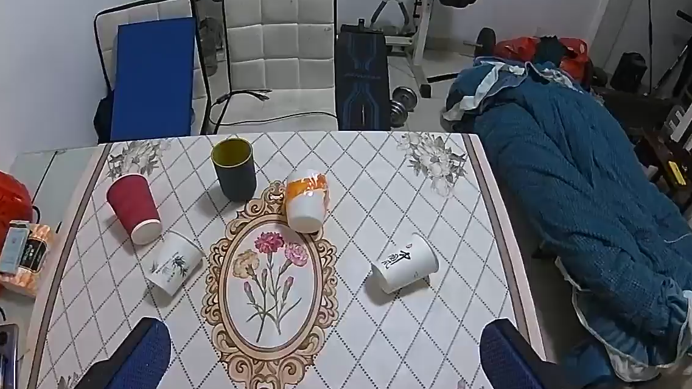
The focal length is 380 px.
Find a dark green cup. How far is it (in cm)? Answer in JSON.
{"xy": [234, 167], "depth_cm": 61.0}
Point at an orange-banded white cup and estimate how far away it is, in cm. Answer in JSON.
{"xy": [306, 195], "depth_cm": 62.4}
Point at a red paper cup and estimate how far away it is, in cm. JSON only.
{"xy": [134, 199], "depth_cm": 60.7}
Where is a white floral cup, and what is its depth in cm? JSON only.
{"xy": [173, 265], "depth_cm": 55.3}
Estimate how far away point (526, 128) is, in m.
1.46
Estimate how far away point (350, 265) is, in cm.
62.6
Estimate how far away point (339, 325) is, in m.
0.56
